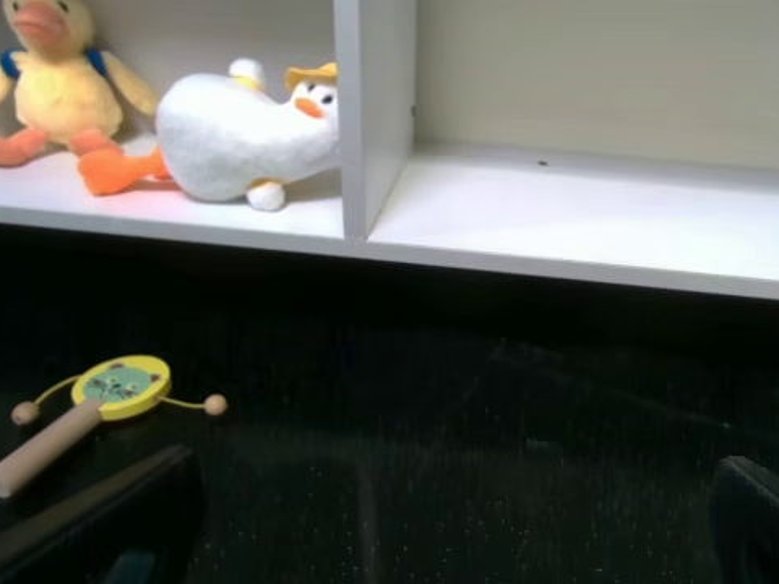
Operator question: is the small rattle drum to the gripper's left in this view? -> Yes
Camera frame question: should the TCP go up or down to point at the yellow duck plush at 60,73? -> Shift up, then it points at the yellow duck plush at 60,73.
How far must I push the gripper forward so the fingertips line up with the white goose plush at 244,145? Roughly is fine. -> 0.25 metres along the approach axis.
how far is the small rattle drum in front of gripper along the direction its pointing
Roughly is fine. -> Roughly 0.17 metres ahead of the tips.
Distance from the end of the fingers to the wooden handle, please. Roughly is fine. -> Estimated at 0.27 metres.
